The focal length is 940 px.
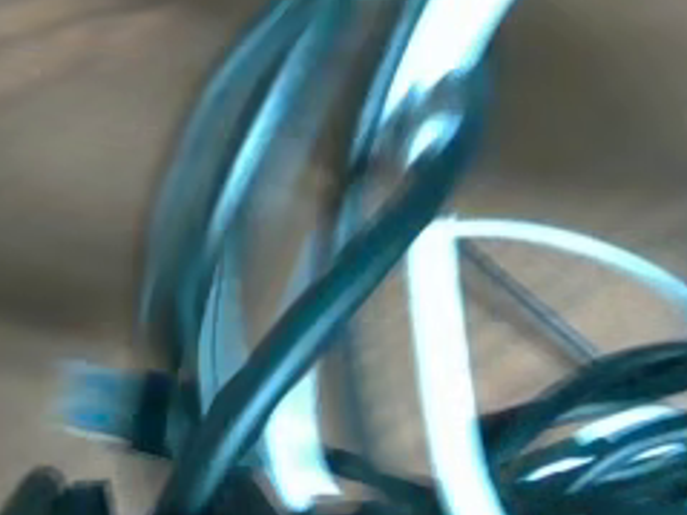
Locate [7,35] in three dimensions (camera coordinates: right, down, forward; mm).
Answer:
(-114, -75, 299)

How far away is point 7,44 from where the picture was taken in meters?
0.30

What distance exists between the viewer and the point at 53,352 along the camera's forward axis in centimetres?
26.8

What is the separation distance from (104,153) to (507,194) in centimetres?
14.9

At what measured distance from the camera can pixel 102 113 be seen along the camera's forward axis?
0.996ft

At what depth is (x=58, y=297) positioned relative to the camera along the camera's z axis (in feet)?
0.90

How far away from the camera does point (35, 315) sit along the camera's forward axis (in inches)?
10.61

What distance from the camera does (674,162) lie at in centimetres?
40.0

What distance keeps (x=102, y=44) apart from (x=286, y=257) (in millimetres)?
98

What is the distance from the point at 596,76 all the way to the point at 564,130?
3.5cm

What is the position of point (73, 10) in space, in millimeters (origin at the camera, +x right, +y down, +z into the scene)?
(-95, -87, 314)

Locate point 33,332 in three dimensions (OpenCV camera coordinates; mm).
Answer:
(-92, 23, 267)

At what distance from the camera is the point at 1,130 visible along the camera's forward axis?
0.29m

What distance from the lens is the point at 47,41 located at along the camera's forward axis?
30.5 cm

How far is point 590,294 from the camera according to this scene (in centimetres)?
35.8

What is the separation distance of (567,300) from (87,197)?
0.17 m
